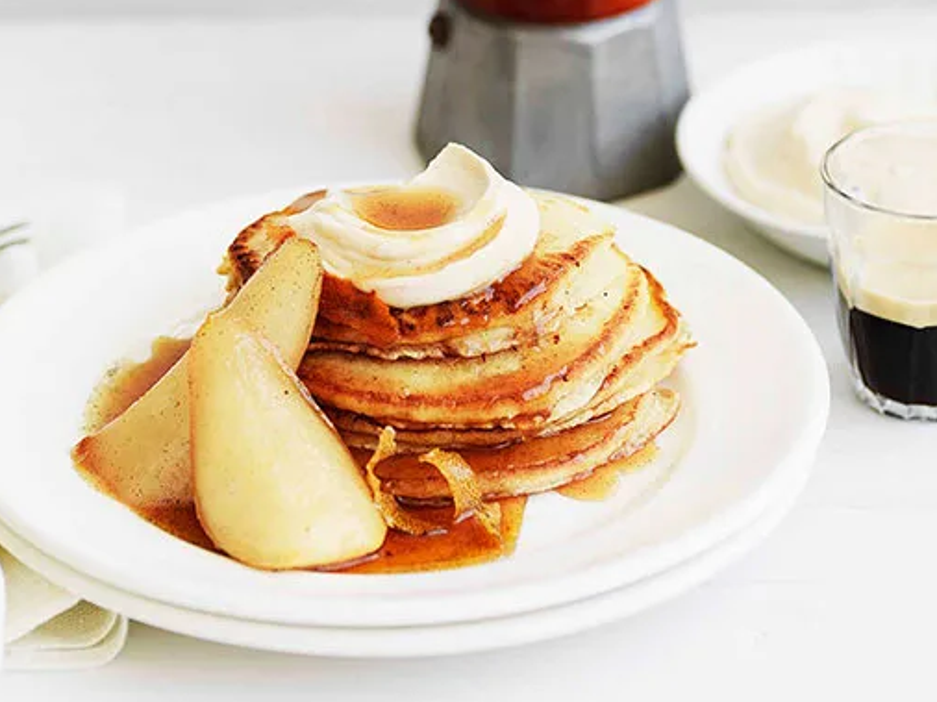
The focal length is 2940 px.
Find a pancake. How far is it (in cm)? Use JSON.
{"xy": [460, 319], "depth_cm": 88.0}
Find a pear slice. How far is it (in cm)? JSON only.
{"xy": [162, 410], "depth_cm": 89.1}
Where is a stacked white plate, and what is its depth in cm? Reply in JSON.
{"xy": [387, 614], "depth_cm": 80.6}
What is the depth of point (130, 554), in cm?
83.8
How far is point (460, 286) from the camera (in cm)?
88.4
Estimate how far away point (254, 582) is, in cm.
82.9
